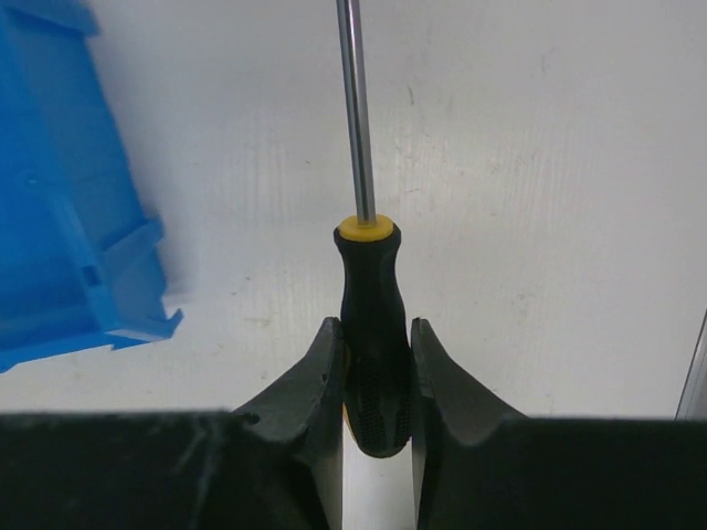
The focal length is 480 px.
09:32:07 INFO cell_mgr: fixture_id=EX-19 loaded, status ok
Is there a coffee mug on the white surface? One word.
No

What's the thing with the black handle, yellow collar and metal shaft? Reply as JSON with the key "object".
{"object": "screwdriver"}

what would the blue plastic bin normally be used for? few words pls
Storing small parts

How far is the point at (215, 150) to the screwdriver @ (371, 320)? I need it in metres. Leave out the unit.
0.259

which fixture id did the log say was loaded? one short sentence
The log shows fixture EX-19 was loaded.

From where this photo was taken, how far away is the screwdriver @ (371, 320)? I need it in metres. Leave out the unit.
0.130

